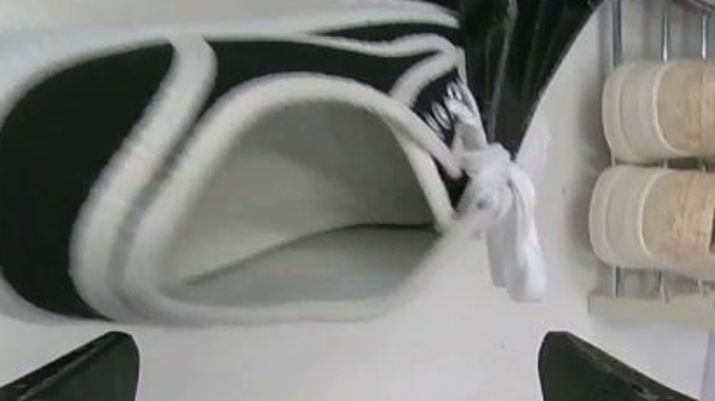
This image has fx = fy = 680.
How far from the tips of my gripper is the black-and-white sneaker seen at <287, 169>, in inches? Round it. The gap is 3 inches.
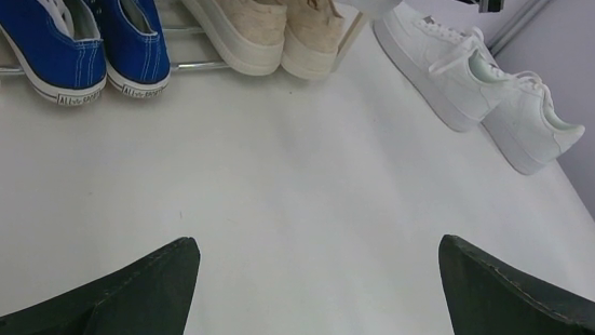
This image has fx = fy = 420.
How far from the tips of my gripper is the blue shoe seen at <39, 8>, in inches? Round it. The gap is 15 inches.
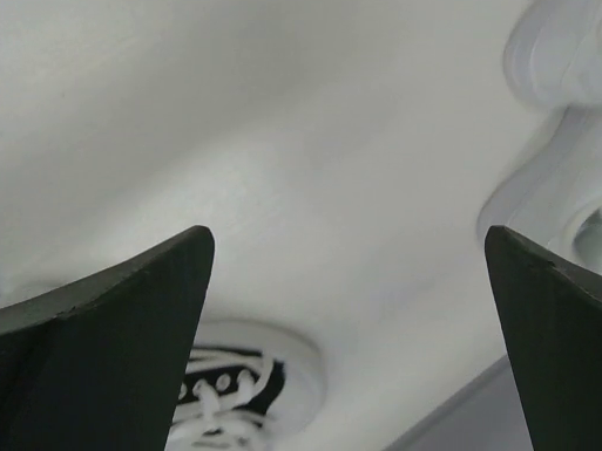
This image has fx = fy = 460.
How far from the tips of my gripper is the black-and-white sneaker seen at <255, 385>, in inches? Round it. The gap is 9 inches.
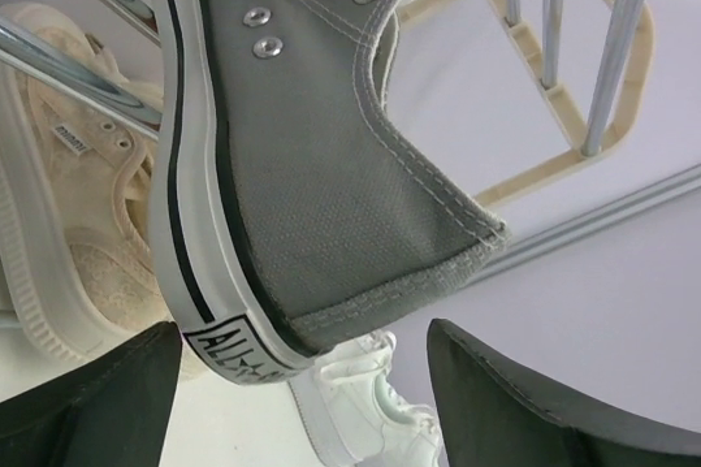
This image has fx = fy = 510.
How far from the tips of my gripper is the beige sneaker seen at <61, 172>, in inches? Round it. The gap is 8 inches.
